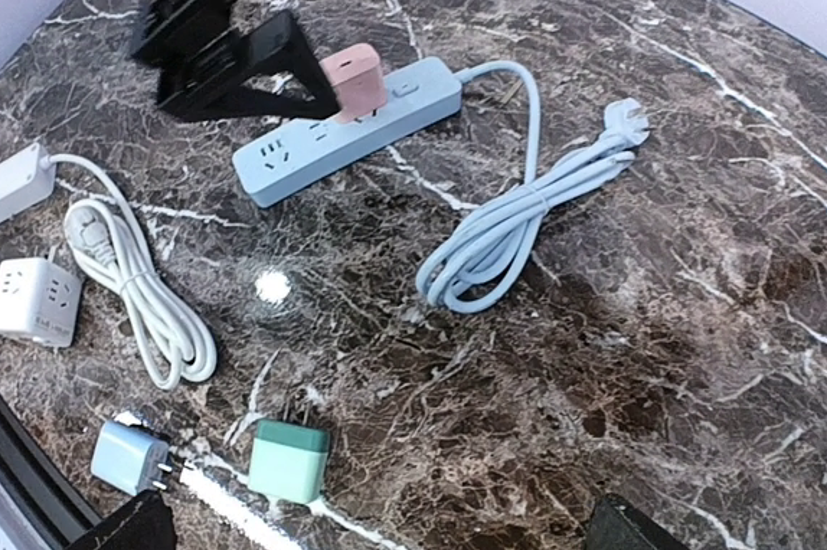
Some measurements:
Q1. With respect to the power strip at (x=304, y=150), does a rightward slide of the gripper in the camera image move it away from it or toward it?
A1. away from it

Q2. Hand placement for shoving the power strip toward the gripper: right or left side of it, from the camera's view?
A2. left

